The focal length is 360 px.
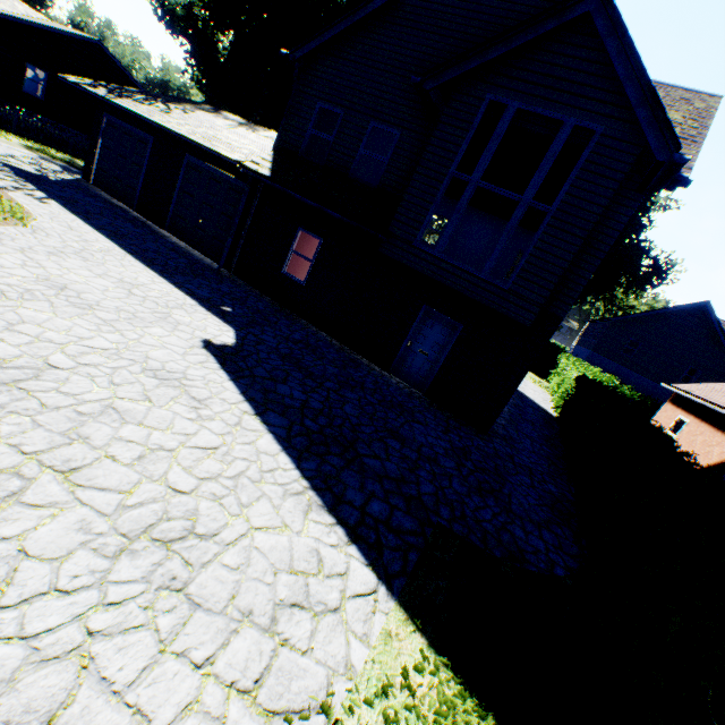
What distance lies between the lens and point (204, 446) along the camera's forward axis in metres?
4.51

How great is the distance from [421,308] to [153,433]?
24.7 ft

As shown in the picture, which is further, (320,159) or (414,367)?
(320,159)

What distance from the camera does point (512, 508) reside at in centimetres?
671

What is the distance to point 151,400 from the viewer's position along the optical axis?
484 centimetres

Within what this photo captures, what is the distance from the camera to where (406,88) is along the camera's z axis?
9844mm

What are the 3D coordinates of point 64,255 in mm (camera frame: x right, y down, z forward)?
(-6449, -2313, 7832)

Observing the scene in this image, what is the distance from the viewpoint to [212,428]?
4.89 meters

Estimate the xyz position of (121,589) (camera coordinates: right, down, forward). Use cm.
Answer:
(-182, 172, 274)

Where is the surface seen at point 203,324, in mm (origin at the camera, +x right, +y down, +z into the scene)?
(-3458, -824, 7875)

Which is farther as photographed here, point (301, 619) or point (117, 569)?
point (301, 619)

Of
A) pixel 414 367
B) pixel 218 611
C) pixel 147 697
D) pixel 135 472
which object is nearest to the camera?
pixel 147 697

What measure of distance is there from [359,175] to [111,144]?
10.6 metres

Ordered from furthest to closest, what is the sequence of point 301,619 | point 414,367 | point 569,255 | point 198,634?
point 414,367 → point 569,255 → point 301,619 → point 198,634

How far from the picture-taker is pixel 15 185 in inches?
427

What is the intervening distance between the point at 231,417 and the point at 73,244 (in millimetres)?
7010

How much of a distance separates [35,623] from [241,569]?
1411 millimetres

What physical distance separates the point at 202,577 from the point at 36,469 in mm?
1810

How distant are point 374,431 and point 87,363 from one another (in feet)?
15.3

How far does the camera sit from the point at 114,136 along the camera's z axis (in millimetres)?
15289

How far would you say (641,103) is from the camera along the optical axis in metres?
6.44

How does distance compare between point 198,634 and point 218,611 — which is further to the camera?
point 218,611

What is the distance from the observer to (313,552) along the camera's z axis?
383cm
